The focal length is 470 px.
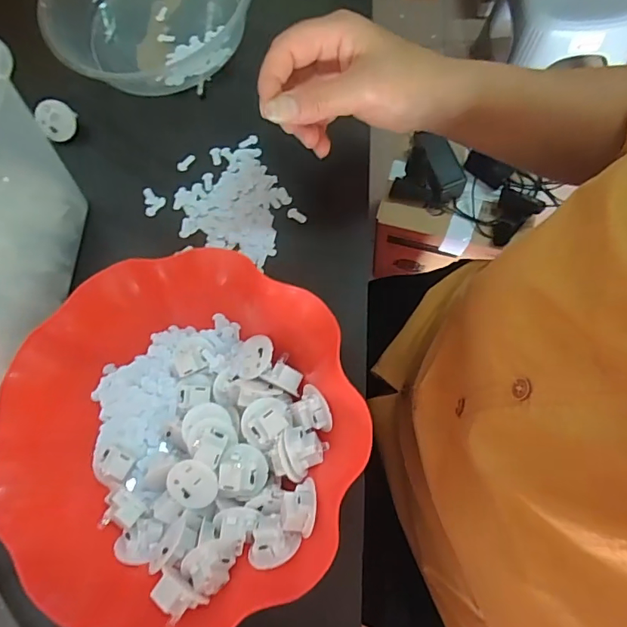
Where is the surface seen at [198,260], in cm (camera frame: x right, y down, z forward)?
(-7.7, -3.6, 32.6)

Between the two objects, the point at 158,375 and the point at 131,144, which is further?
the point at 131,144

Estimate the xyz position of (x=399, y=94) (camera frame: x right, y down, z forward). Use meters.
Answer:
(0.055, -0.138, 0.296)

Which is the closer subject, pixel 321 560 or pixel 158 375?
pixel 321 560

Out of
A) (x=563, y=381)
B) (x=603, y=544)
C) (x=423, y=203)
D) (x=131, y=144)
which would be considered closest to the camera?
(x=603, y=544)

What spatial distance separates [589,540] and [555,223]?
18.2 cm

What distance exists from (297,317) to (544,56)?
1028 mm

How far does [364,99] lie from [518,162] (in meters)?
0.17

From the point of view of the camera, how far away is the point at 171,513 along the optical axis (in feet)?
1.02

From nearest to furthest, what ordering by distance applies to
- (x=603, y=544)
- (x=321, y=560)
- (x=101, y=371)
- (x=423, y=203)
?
(x=603, y=544)
(x=321, y=560)
(x=101, y=371)
(x=423, y=203)

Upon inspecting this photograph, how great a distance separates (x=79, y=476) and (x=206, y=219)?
21.0cm

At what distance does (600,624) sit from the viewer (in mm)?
192

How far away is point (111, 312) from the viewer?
334mm

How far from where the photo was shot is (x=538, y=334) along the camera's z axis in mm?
254

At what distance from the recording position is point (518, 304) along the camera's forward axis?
0.893ft

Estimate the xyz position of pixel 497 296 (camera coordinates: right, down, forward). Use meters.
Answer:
(0.119, -0.011, 0.301)

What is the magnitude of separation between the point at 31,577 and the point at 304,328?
208 mm

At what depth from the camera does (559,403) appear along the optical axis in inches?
9.18

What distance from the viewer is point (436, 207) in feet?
2.84

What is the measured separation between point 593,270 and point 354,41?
197 mm

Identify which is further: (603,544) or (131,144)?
(131,144)

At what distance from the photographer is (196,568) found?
278 millimetres

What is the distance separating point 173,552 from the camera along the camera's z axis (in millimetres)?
287
